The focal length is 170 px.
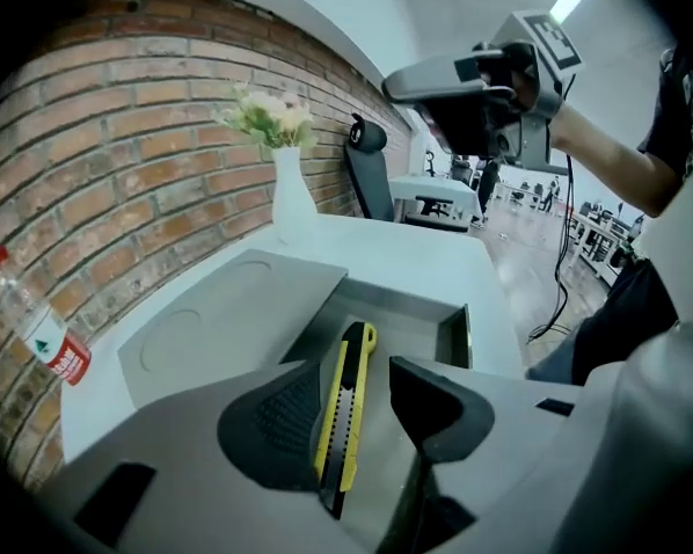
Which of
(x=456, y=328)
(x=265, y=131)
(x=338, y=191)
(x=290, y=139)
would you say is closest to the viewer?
(x=456, y=328)

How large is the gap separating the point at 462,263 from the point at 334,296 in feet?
0.83

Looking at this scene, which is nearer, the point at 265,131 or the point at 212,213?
the point at 265,131

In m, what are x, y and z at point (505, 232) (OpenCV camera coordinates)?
(3.011, -0.845, 2.550)

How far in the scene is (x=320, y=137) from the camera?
1.878 ft

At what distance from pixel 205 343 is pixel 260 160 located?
48.4cm

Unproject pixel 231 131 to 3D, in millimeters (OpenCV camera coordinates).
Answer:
(-276, -344, 299)

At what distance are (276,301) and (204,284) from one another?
117 millimetres

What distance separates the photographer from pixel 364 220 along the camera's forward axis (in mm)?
492

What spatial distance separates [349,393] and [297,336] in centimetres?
6.0

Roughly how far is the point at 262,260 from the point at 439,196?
1459 mm

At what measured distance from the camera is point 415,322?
193 millimetres

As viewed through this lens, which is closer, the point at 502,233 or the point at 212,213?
the point at 212,213

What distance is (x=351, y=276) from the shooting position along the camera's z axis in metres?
0.28

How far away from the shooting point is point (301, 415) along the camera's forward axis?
0.07m

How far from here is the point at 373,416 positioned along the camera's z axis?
0.12m

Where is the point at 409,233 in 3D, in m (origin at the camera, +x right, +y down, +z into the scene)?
(0.156, -0.108, 0.411)

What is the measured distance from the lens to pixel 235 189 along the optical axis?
371 mm

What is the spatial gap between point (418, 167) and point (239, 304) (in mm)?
2722

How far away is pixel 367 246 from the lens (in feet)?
1.18

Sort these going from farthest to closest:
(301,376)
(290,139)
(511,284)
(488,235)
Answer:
1. (488,235)
2. (511,284)
3. (290,139)
4. (301,376)

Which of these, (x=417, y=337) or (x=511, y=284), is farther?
(x=511, y=284)

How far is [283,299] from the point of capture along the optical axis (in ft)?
0.55
